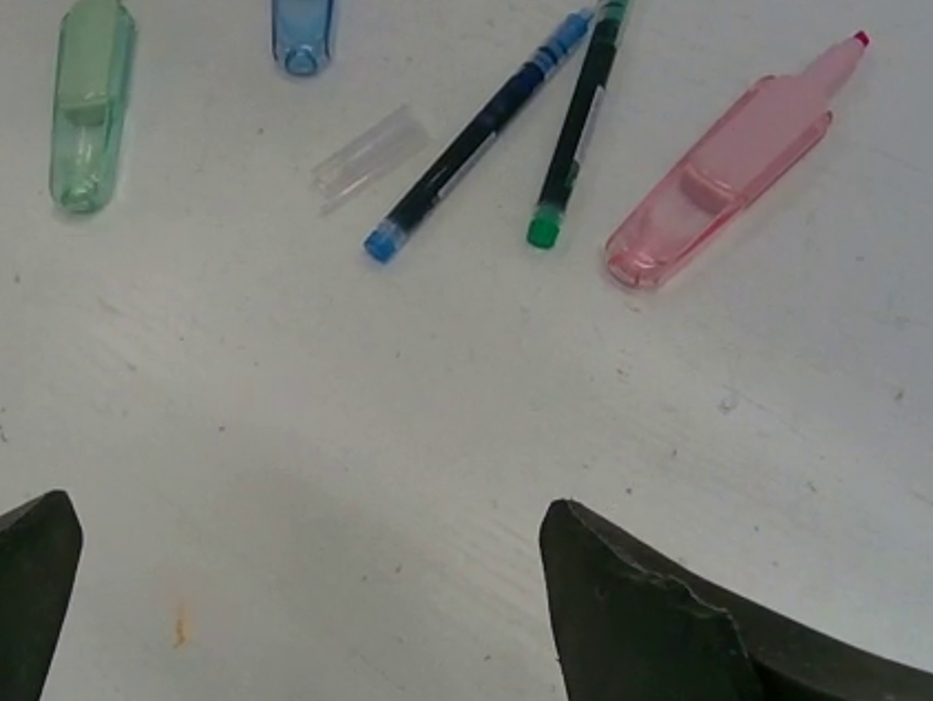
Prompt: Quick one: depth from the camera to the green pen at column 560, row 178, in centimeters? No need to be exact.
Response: 27 cm

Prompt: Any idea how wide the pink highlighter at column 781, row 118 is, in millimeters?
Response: 25 mm

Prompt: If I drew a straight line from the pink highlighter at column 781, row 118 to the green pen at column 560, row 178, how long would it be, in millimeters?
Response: 69 mm

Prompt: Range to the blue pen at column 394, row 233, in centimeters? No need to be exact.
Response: 28 cm

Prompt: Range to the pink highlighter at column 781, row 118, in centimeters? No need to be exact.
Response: 26 cm

